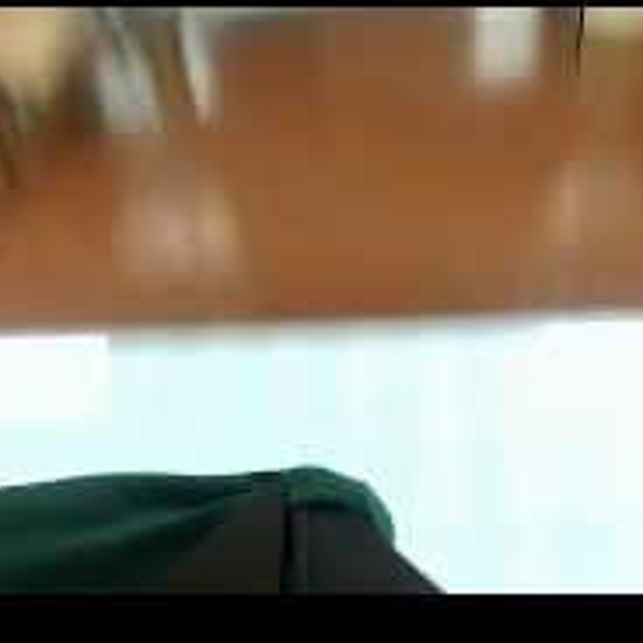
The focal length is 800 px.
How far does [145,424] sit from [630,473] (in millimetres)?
451

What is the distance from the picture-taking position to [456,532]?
680 millimetres

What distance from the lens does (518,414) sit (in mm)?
743

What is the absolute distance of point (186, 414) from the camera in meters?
0.790

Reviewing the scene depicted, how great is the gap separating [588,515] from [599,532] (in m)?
0.017

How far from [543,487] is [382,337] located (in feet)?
0.701

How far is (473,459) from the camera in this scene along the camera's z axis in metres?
0.721

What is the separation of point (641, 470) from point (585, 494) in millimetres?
54

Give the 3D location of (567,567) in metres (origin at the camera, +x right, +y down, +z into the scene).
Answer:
(0.198, 0.199, 0.651)

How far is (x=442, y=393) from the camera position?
2.513 ft

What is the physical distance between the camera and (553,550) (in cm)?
66.1

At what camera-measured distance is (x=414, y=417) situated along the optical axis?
754 mm

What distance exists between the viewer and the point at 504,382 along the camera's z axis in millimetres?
764

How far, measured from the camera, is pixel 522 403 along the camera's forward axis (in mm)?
749

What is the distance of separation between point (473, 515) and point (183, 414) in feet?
0.971

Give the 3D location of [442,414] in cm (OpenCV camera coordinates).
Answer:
(11.2, 8.7, 75.2)

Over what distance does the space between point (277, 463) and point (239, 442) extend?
0.149ft

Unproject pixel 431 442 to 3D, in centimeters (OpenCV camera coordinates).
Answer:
(10.1, 11.1, 73.6)
